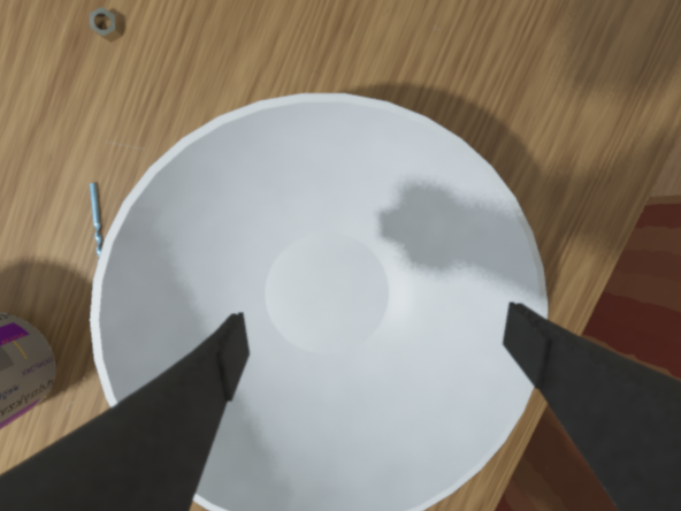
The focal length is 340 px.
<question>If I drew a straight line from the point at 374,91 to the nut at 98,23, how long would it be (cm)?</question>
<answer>15.6</answer>
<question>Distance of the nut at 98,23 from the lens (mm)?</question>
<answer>190</answer>
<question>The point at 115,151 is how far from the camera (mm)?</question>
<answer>200</answer>
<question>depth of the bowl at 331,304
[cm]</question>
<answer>21.2</answer>
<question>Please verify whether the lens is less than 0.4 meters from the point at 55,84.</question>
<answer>Yes</answer>
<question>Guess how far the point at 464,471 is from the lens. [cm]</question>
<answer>15.3</answer>
